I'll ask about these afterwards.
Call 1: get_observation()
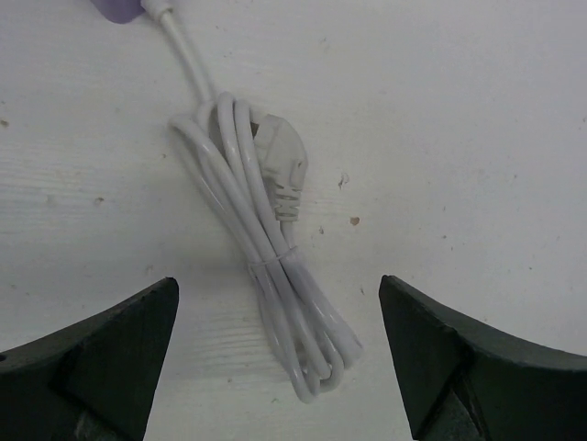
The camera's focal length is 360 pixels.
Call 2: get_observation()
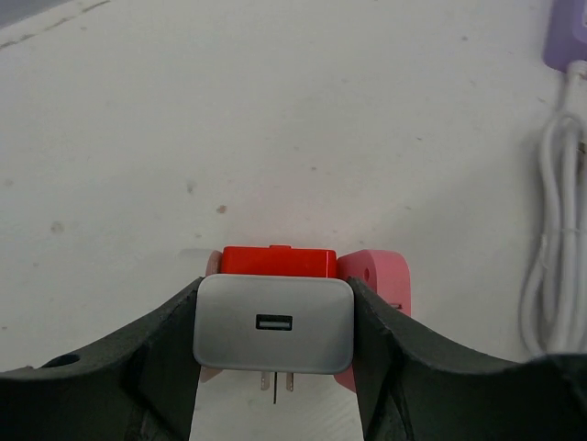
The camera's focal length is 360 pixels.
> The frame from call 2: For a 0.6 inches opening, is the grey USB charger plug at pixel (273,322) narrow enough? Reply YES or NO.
NO
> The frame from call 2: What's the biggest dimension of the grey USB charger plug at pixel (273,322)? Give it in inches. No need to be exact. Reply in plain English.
End to end, the grey USB charger plug at pixel (273,322) spans about 2 inches.
